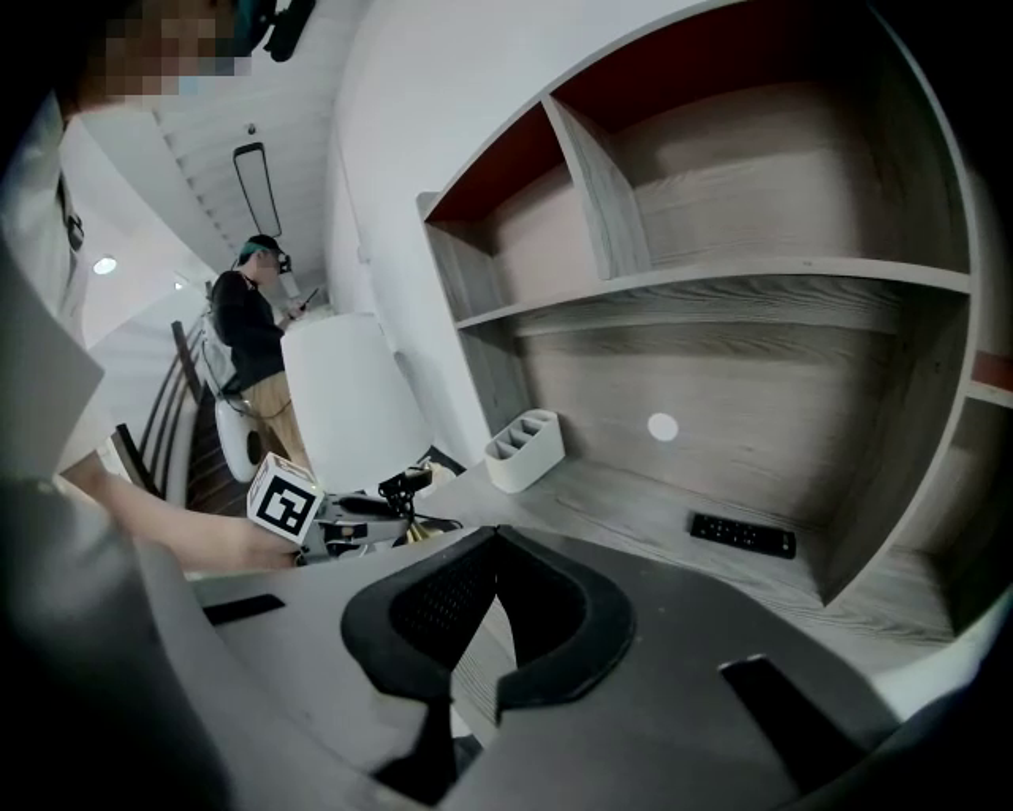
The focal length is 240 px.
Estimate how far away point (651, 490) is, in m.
0.37
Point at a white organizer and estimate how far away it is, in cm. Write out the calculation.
Location: (526, 449)
Edges: (491, 478), (558, 422)
Span in pixels = √((558 − 491)² + (478 − 422)²) = 87 px
Physical span ≈ 18.4 cm
Distance from the camera = focal length × physical span / span in pixels = 240 × 18.4 / 87 = 50.8 cm
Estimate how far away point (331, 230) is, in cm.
172.5
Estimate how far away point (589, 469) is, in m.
0.47
